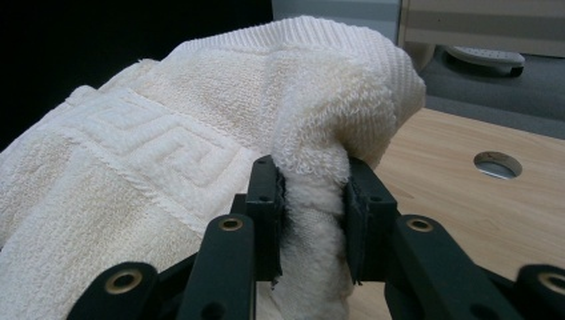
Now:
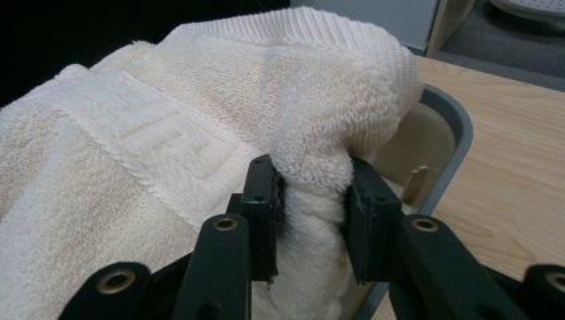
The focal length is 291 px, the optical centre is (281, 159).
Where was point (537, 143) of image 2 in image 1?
hidden
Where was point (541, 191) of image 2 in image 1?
hidden
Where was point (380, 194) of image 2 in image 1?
on the gripper
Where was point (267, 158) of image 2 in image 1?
moved
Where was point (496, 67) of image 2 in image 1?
[451, 102]
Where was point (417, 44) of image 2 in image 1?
hidden
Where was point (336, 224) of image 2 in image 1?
moved
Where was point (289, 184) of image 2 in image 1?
moved
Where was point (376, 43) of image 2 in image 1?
moved
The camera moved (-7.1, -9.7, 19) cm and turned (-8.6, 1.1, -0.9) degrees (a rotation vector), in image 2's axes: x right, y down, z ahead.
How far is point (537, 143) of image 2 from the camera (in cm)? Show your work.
Match in image 1: hidden, so can't triangulate
Depth ≈ 24.0 cm
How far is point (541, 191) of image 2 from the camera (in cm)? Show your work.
Match in image 1: hidden, so can't triangulate
Depth ≈ 21.2 cm
